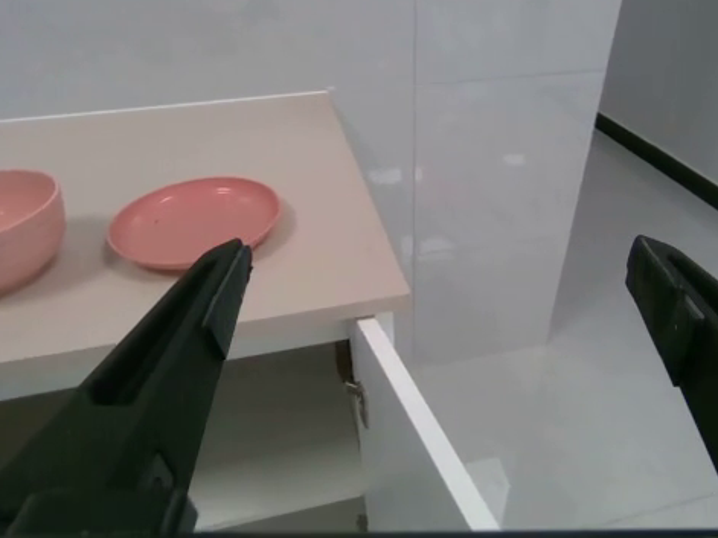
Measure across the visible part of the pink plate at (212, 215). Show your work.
Actual size: about 16.3 cm
Edges: (112, 247), (276, 196)
Size in the image = sqrt((276 - 112)^2 + (247 - 196)^2) = 172 px
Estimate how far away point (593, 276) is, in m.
1.458
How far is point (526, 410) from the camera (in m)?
1.170
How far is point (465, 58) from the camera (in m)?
0.940
